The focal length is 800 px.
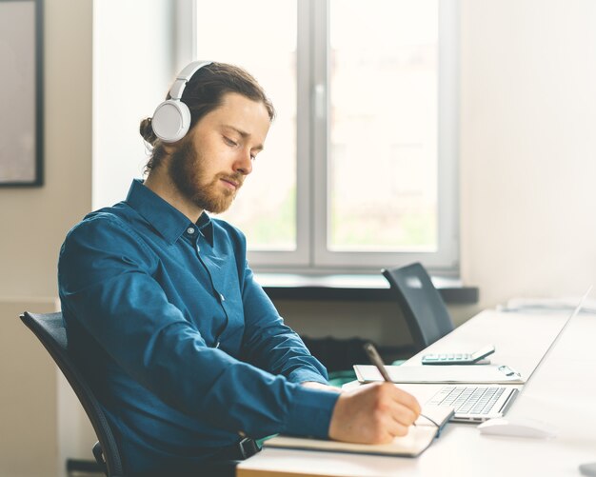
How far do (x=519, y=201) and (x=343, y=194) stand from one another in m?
0.72

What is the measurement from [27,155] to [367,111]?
134 centimetres

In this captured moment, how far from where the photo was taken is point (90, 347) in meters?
1.38

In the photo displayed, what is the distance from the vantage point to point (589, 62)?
290cm

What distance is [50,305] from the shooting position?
274 cm

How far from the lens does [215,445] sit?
1443mm

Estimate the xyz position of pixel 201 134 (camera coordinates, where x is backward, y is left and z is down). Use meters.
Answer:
(-1.59, 0.19, -0.21)

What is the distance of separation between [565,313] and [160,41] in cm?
192

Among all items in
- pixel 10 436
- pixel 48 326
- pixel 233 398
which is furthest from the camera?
pixel 10 436

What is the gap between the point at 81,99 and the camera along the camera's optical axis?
9.30 feet

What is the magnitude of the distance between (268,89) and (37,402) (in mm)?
1538

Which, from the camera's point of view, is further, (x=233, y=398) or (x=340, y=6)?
(x=340, y=6)

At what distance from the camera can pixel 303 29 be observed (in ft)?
10.9

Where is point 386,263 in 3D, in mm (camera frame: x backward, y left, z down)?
(-3238, -357, 100)

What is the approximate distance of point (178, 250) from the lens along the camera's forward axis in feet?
5.03

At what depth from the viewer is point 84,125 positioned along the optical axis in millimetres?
2838

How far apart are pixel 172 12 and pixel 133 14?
1.28ft

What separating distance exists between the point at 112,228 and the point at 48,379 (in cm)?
157

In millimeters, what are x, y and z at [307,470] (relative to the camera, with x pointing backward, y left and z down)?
(-964, -12, 281)

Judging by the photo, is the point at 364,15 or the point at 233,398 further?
the point at 364,15

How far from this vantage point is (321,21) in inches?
130

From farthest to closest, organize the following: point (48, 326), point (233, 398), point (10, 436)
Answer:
1. point (10, 436)
2. point (48, 326)
3. point (233, 398)

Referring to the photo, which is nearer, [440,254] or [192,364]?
[192,364]
